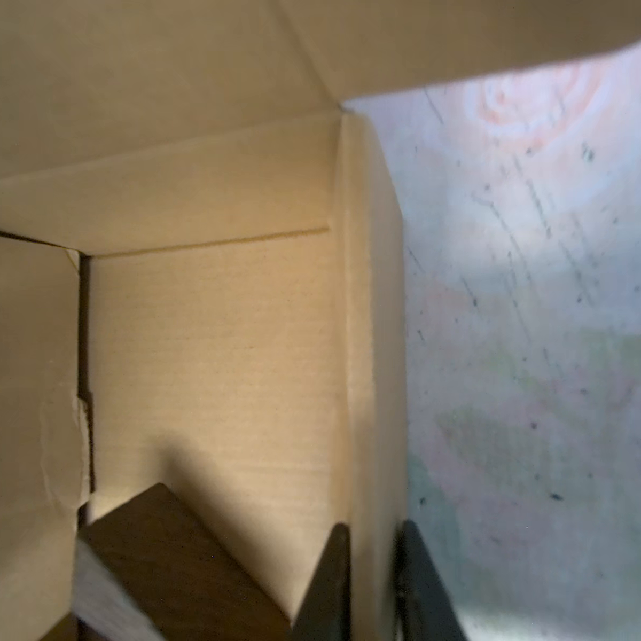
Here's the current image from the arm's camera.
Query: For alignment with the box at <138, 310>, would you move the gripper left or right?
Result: left
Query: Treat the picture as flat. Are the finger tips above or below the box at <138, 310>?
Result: below
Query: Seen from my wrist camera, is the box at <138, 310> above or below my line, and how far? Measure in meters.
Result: 0.031 meters up
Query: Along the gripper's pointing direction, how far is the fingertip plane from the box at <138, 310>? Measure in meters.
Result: 0.072 meters
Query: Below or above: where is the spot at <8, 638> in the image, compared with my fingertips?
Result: below
